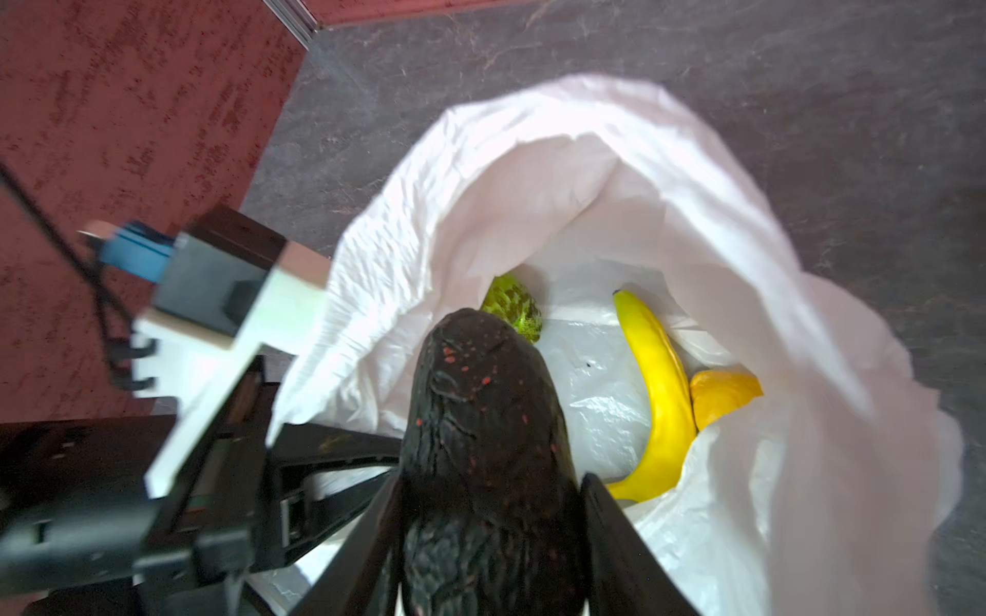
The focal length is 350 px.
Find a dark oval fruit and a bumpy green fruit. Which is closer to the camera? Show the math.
Dark oval fruit: pixel (494, 524), depth ≈ 6.8 cm
Bumpy green fruit: pixel (518, 304), depth ≈ 29.8 cm
Depths: 6.8 < 29.8
Closer: dark oval fruit
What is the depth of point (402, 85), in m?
0.503
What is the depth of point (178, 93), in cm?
52.3
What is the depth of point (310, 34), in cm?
64.2
